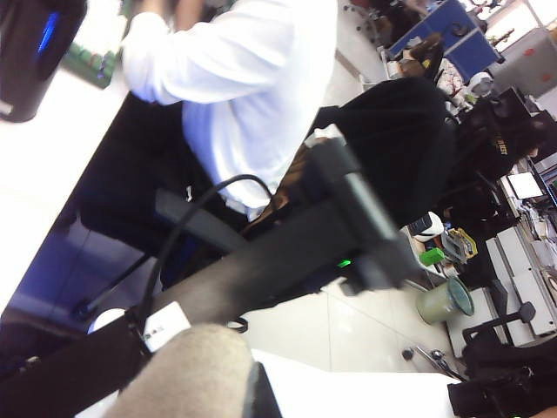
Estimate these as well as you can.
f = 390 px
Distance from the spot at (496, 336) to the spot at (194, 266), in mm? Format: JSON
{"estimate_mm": 2003}
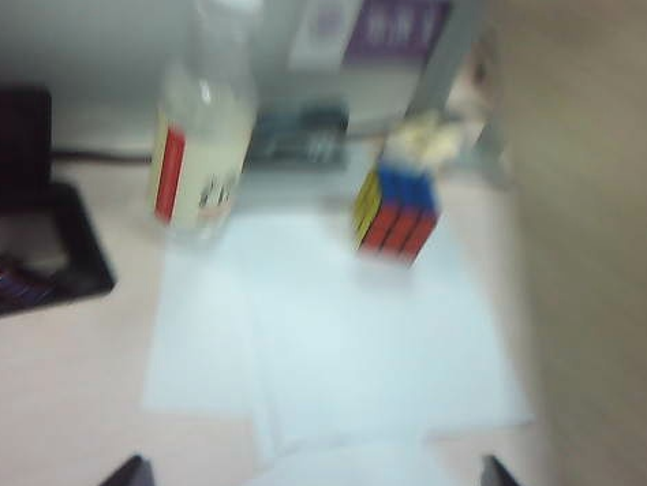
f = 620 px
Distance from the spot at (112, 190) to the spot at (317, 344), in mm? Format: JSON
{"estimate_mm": 202}
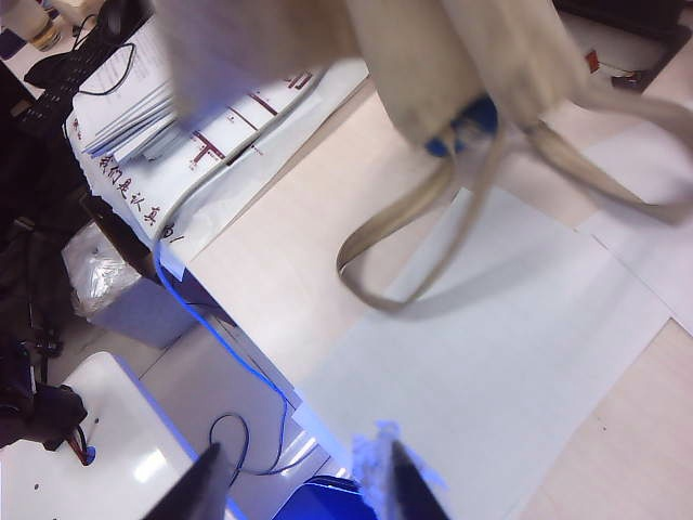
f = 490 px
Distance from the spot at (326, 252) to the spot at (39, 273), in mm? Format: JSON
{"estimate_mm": 1652}
